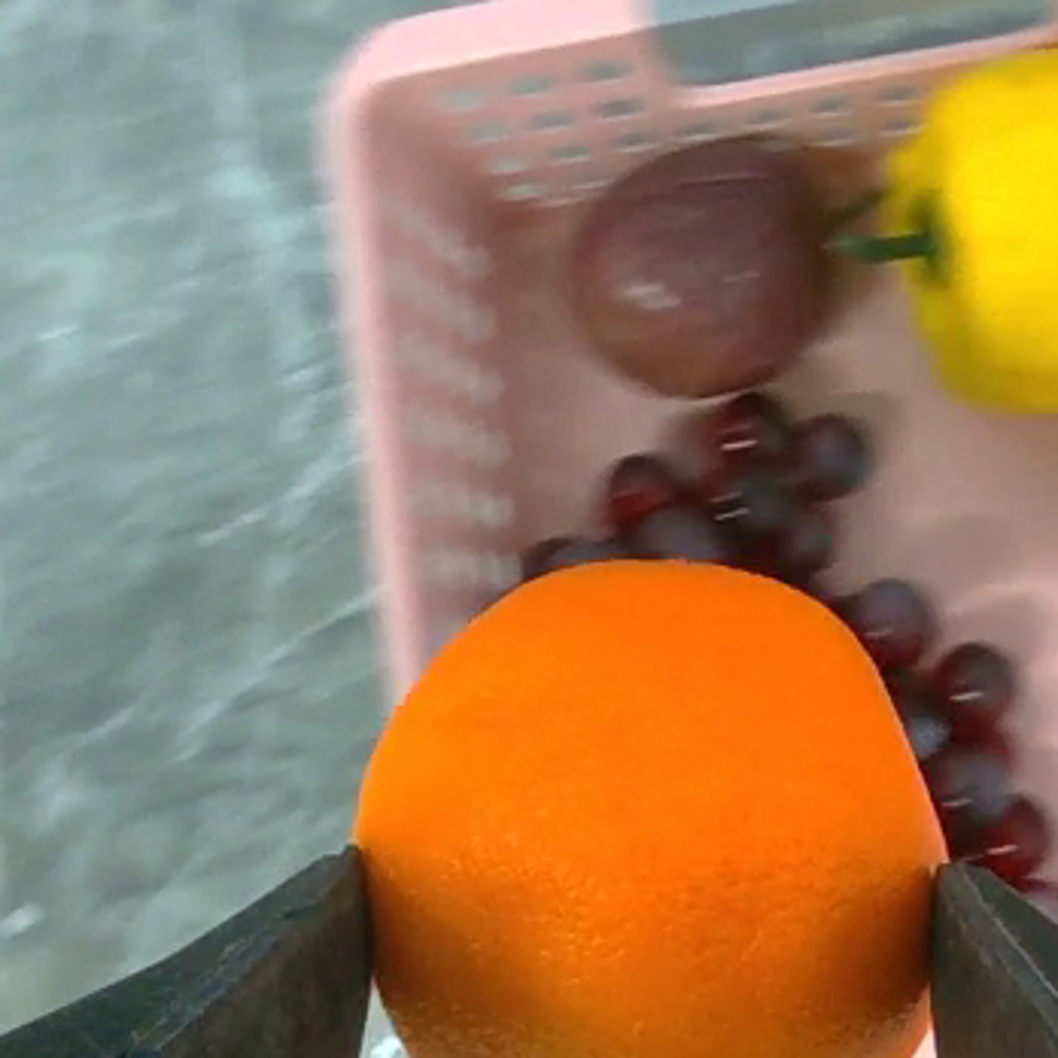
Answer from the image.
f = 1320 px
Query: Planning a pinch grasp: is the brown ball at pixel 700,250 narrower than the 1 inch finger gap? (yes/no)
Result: No.
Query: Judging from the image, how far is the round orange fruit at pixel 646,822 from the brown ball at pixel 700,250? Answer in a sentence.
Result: The segment joining the round orange fruit at pixel 646,822 and the brown ball at pixel 700,250 has a length of 7.2 inches.
